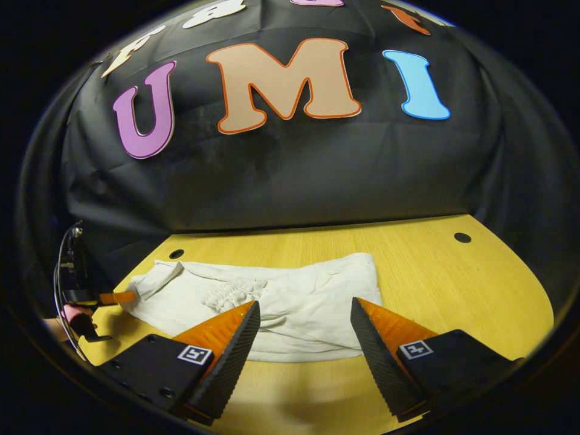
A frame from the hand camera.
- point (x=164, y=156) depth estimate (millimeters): 447
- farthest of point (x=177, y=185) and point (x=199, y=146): point (x=177, y=185)
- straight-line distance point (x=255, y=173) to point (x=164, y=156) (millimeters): 284
